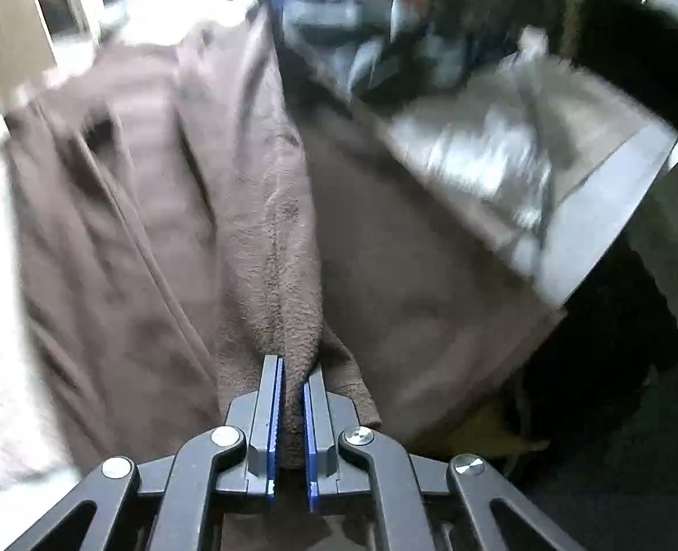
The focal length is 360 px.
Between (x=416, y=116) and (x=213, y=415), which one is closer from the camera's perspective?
(x=213, y=415)

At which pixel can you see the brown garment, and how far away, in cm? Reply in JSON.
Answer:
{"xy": [161, 205], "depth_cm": 25.3}

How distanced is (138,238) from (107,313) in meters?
0.062

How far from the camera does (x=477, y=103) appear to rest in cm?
32.8

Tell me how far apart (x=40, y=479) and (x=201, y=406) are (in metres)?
0.161

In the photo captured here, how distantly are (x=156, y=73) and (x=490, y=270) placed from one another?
0.424 m

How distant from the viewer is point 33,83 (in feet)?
1.145

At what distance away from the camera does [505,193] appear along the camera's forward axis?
0.289 m

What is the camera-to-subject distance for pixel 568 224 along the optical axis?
0.985 feet

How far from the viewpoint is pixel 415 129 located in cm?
31.3

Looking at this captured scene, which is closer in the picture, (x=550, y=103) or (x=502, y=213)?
(x=502, y=213)

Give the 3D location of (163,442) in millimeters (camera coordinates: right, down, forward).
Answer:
(-105, 104, 181)

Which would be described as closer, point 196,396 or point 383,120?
point 196,396

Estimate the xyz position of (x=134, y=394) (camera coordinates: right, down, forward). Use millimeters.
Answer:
(-129, 78, 191)

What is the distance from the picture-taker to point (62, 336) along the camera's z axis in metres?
0.202

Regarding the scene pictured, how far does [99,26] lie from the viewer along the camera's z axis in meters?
0.438

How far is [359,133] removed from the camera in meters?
0.302

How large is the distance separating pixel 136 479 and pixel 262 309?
93 mm
